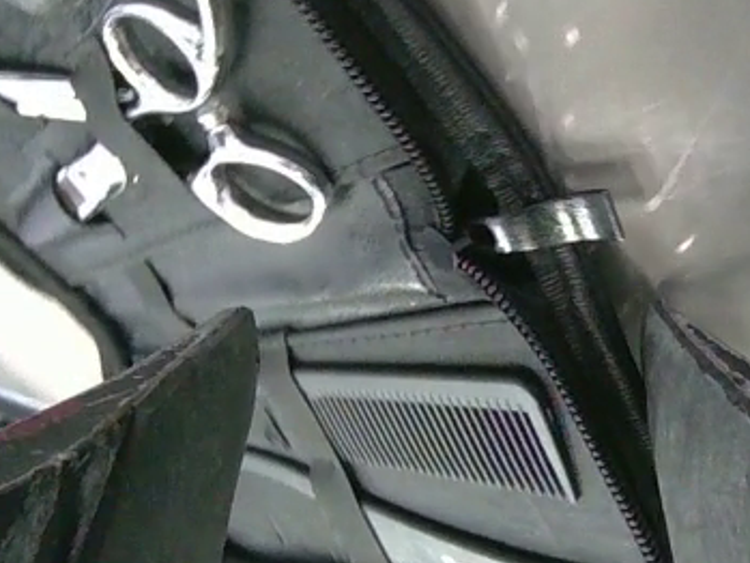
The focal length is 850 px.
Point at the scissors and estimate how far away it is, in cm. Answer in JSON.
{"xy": [200, 39], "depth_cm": 14.5}
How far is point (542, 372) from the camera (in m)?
0.150
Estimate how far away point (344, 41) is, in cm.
12.7
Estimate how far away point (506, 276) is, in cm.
14.3
